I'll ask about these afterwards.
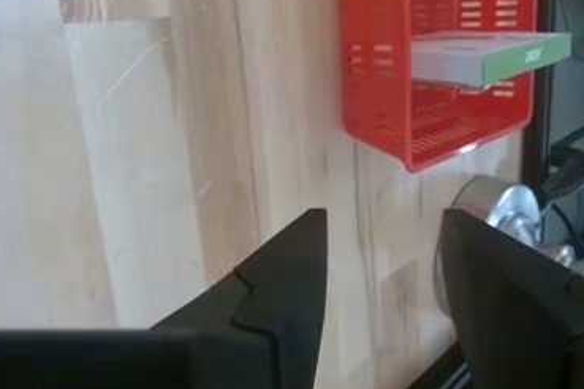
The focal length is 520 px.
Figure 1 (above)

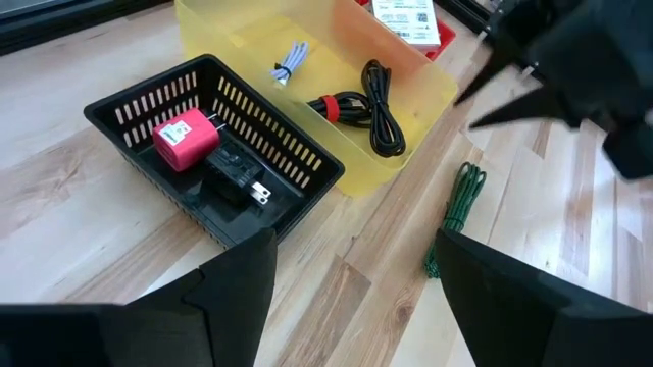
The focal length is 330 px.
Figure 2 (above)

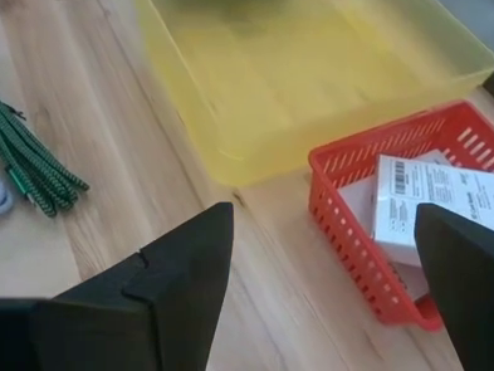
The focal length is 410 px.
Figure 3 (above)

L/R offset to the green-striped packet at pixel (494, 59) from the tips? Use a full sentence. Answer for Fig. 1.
The horizontal offset in the image from the tool tip to the green-striped packet at pixel (494, 59) is 66 mm right.
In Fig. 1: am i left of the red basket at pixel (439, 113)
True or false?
true
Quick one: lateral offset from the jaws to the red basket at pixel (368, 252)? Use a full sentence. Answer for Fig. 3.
Measured sideways from the fingers, the position of the red basket at pixel (368, 252) is 33 mm right.
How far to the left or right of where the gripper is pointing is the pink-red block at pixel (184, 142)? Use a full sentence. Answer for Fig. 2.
Measured left/right from the fingertips, the pink-red block at pixel (184, 142) sits 121 mm left.
